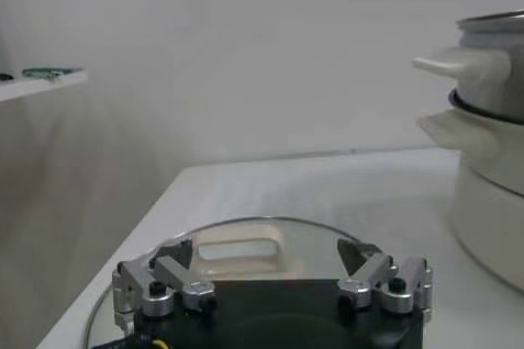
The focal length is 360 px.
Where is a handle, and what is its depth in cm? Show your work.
Position in the image: (467, 65)
Endpoints: (413, 61), (510, 68)
Apparent span = sqrt((510 - 413)^2 + (68 - 61)^2) = 97 px
Physical span ≈ 7.7 cm
Depth = focal length * physical span / apparent span = 360 * 7.7 / 97 = 28.6 cm
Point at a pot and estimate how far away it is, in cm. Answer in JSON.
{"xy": [521, 66], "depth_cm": 24.8}
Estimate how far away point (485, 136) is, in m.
0.283
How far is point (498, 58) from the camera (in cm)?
25.8
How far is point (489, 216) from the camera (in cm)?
30.2
